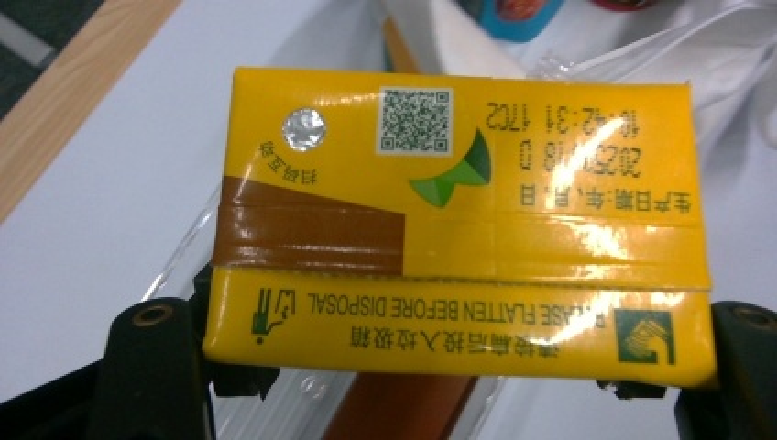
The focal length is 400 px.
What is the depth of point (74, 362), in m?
0.259
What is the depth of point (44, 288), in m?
0.274
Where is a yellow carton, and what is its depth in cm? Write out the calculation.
Pixel: (460, 235)
Opposite edges: (219, 213), (703, 237)
Size in the image = sqrt((703 - 219)^2 + (237 - 213)^2) = 485 px
Actual size ≈ 8.3 cm
Depth = focal length * actual size / size in the image = 400 * 8.3 / 485 = 6.8 cm
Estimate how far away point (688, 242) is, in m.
0.066
